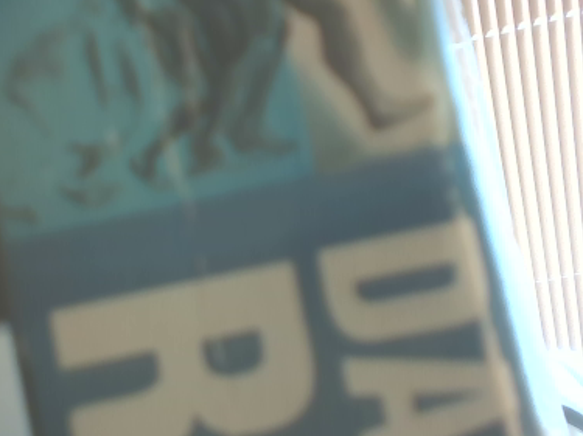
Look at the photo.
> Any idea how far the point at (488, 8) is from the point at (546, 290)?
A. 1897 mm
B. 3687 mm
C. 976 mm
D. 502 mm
D
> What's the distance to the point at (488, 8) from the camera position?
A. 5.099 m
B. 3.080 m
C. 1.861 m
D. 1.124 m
D
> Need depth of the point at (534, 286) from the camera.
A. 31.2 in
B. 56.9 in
B
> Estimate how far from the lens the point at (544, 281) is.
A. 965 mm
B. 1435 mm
B
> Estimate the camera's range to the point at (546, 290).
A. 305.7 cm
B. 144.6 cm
B
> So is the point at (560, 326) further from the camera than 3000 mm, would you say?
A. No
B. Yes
A
